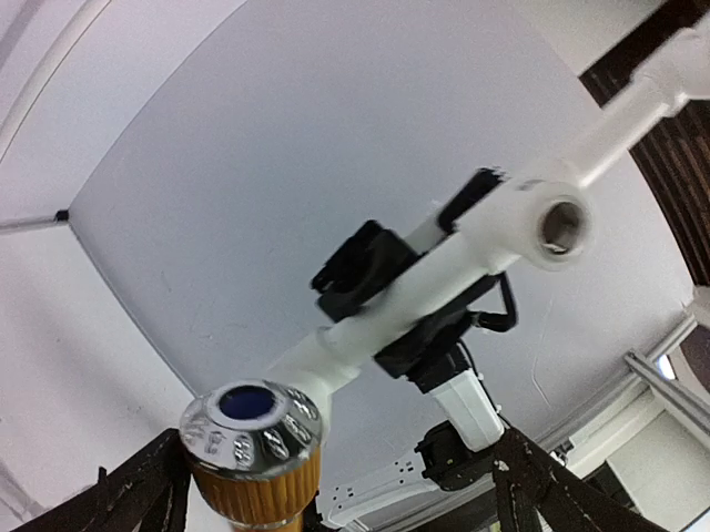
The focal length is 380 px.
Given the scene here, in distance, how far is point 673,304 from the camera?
0.57 metres

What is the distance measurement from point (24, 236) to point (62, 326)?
0.21 metres

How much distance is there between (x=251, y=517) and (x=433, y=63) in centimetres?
65.2

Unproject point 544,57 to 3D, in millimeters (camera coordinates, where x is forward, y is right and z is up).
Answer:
(535, 349, 355)

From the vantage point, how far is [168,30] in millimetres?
514

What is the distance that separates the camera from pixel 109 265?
0.71 meters

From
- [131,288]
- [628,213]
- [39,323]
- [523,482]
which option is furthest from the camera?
[131,288]

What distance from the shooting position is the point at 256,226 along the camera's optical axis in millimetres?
659

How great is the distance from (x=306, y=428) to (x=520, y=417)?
726 millimetres

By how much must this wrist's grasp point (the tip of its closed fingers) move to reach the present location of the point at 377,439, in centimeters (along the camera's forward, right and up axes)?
(61.2, 6.5, -31.3)

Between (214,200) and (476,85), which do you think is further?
(214,200)

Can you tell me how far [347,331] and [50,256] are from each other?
708 millimetres

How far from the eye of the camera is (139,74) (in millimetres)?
557

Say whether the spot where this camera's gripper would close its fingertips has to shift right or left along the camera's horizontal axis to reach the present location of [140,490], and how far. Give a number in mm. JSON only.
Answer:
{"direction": "left", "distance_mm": 46}

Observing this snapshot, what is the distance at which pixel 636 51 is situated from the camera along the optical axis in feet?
4.19

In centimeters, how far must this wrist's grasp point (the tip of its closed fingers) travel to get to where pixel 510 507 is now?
4.8

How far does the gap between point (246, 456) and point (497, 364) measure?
657 mm

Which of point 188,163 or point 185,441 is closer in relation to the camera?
point 185,441

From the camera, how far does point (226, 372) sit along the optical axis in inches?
28.12

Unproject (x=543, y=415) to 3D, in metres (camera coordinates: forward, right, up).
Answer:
(0.644, 0.397, -0.313)

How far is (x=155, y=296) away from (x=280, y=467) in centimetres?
73.8

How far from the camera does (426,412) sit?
26.90 inches

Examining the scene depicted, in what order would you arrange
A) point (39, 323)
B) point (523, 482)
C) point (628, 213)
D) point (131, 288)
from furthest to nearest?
point (131, 288)
point (628, 213)
point (39, 323)
point (523, 482)

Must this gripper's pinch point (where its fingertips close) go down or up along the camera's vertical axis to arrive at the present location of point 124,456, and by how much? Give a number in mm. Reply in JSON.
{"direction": "down", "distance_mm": 258}

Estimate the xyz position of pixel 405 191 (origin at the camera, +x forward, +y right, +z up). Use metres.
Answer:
(0.613, 0.099, 0.113)

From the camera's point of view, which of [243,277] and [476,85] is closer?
[476,85]

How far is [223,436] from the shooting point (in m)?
0.08
